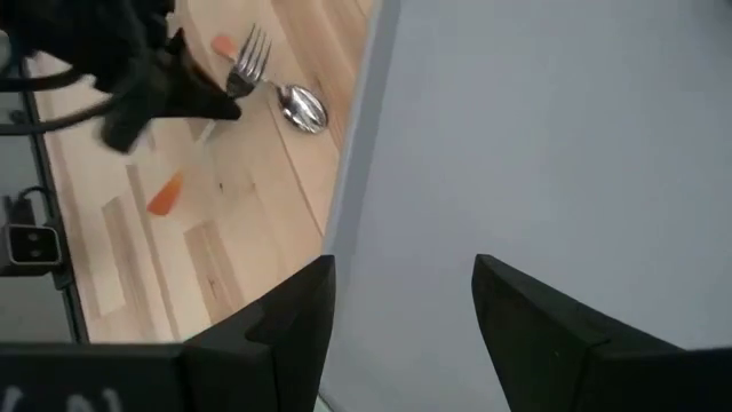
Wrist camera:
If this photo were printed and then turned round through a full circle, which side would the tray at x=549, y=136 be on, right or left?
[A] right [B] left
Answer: A
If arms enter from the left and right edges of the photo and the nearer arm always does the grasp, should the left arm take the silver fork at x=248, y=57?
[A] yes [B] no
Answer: A
